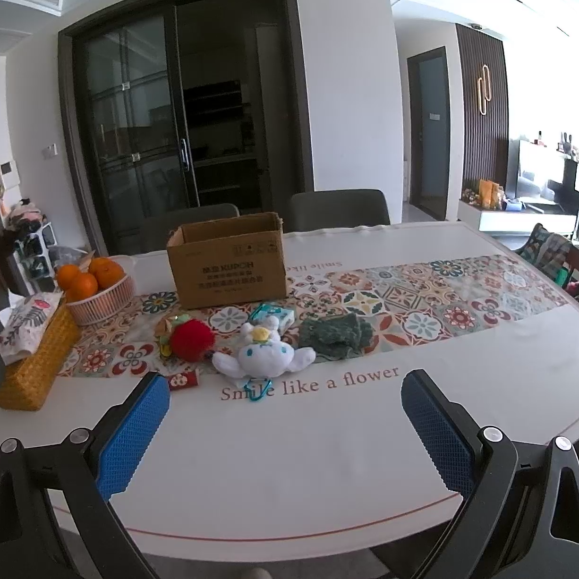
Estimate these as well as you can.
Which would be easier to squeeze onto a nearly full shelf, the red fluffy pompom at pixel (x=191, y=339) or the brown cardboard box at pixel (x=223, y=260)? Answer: the red fluffy pompom
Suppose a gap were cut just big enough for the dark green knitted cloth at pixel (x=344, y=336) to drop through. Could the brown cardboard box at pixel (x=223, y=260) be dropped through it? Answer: no
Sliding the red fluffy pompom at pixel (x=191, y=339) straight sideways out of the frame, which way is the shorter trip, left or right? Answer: left
